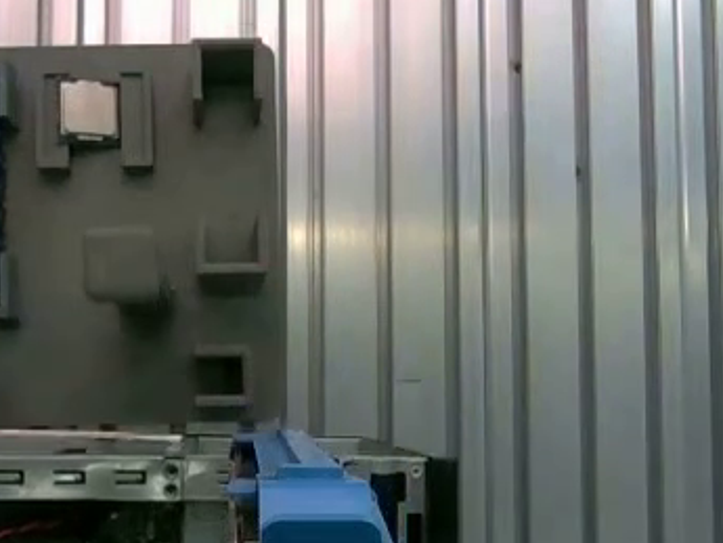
Operator: Estimate the distance between the camera and the spot at pixel [562, 529].
[a] 160 millimeters
[b] 281 millimeters
[c] 492 millimeters
Robot: [c] 492 millimeters
Operator: Estimate, in the real 3D scene, the distance from the spot at pixel [256, 208] to the spot at pixel [210, 489].
[a] 218 millimeters
[b] 151 millimeters
[c] 104 millimeters
[d] 72 millimeters
Robot: [a] 218 millimeters
Operator: Tell me how far into the scene the spot at pixel [256, 208] sits, measured from the camera.
[a] 228 millimeters
[b] 109 millimeters
[c] 480 millimeters
[d] 52 millimeters
Robot: [c] 480 millimeters
Operator: Can you estimate how far the spot at pixel [195, 107] is from the spot at pixel [659, 537]?
[a] 550 millimeters
[b] 365 millimeters
Robot: [b] 365 millimeters
